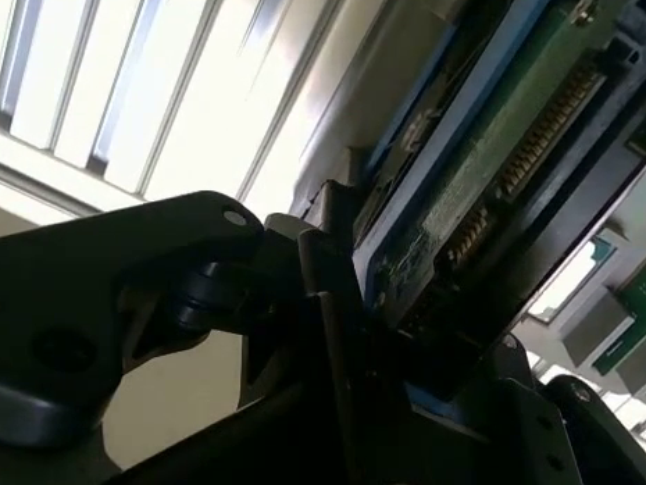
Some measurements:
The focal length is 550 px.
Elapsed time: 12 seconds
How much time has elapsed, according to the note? 12 seconds
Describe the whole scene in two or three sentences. Dark gripper parts fill the lower part of the view, close to a tilted assembly with a green board, blue strips and a row of brassy contacts. Bright white slats are at the upper left, and a blurry room with white and green shapes is visible at the right.
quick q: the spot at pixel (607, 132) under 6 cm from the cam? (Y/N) N.
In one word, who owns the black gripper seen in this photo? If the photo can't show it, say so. Unknown
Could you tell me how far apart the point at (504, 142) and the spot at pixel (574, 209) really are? 1.7 cm.
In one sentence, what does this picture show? A black robotic gripper is up against a piece of equipment with a green board and blue edges, with a bright, slatted surface behind.
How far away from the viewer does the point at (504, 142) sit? 9.4 cm.
